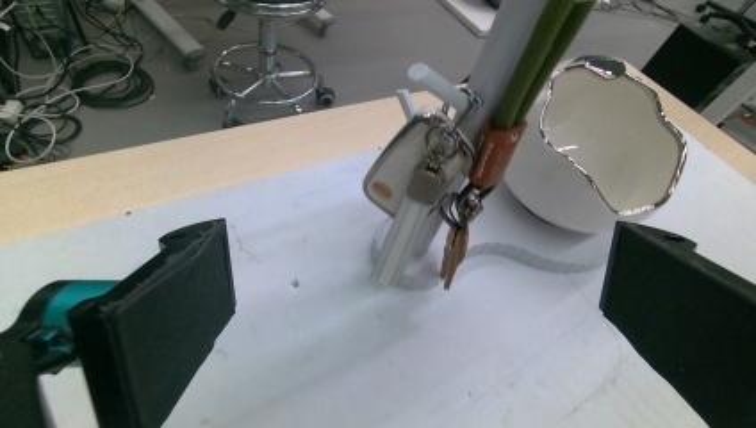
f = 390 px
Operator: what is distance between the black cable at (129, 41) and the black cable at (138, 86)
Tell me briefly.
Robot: Straight line: 26 cm.
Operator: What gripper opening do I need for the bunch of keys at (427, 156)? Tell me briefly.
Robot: roughly 4 cm
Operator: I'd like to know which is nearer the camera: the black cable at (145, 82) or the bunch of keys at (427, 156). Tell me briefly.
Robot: The bunch of keys is in front.
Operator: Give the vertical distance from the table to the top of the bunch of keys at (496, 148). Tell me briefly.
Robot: It reaches 14 cm.
